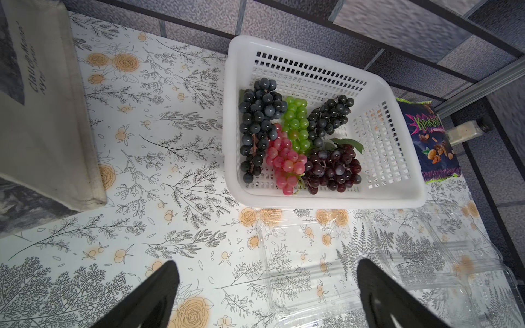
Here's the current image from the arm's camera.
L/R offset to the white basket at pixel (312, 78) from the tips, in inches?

It's 3.8 inches to the right.

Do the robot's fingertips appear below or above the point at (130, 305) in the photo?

In the photo, the robot's fingertips are above the point at (130, 305).

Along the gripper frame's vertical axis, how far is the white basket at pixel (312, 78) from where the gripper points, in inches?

You'd move 2.5 inches up.

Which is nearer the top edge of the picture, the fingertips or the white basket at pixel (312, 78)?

The white basket at pixel (312, 78) is closer to the top edge than the fingertips.

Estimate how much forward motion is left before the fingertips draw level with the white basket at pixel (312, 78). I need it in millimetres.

341 millimetres in the pointing direction.

